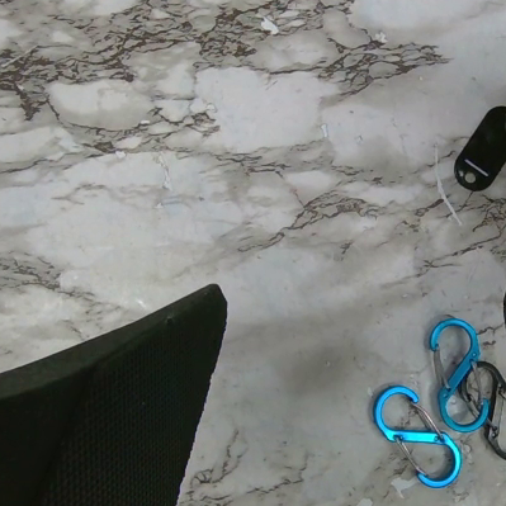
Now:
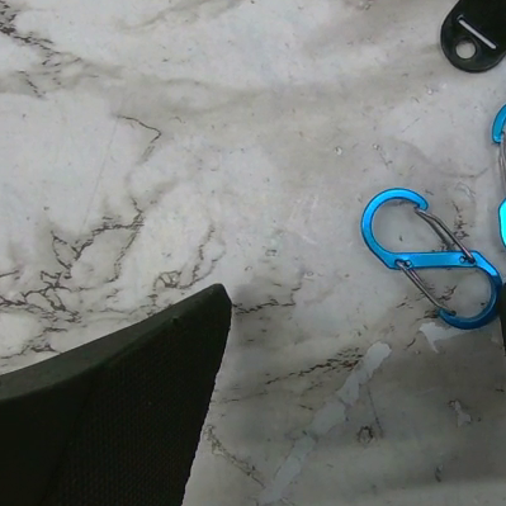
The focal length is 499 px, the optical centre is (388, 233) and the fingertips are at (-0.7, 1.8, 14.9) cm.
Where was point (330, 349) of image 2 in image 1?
out of view
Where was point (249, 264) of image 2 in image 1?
[266, 455]
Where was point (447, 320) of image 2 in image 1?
[422, 480]
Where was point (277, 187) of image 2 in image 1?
[284, 394]
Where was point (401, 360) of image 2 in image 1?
out of view
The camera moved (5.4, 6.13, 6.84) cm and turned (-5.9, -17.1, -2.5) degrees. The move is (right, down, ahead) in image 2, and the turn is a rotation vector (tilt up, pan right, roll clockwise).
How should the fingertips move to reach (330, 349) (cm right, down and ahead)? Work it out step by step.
In image 1: out of view, so can't triangulate
Depth by eye ≈ 15.5 cm
Right of the camera = (x - centre x) × depth / focal length = (330 - 388) × 15.5 / 499 = -1.8 cm
Down from the camera = (y - centre y) × depth / focal length = (349 - 233) × 15.5 / 499 = 3.6 cm
From the fingertips = (right, down, depth) - fingertips = (-1.8, 3.6, 15.5) - (-0.7, 1.8, 14.9) = (-1.1, 1.8, 0.6) cm
Between the fingers? maybe
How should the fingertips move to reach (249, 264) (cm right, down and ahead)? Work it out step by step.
In image 1: (266, 455)
Lens distortion: small
Without the rotation = (266, 455) rotated by (5.9, 17.1, 2.5) degrees = (411, 388)
Disparity in x = 411 - 249 = 162 px
Pixels from centre = 411 - 388 = 23 px
Depth = (focal length × move right - pixels from centre × move ahead) / disparity = (499 × 5.4 - 23 × 6.84) / 162 = (2694.6 - 157.32) / 162 = 2537.28 / 162 = 15.7 cm
Right of the camera = (x - centre x) × depth / focal length = (249 - 388) × 15.7 / 499 = -4.4 cm
Down from the camera = (y - centre y) × depth / focal length = (264 - 233) × 15.7 / 499 = 1.0 cm
From the fingertips = (right, down, depth) - fingertips = (-4.4, 1.0, 15.7) - (-0.7, 1.8, 14.9) = (-3.7, -0.8, 0.8) cm
Between the fingers? maybe
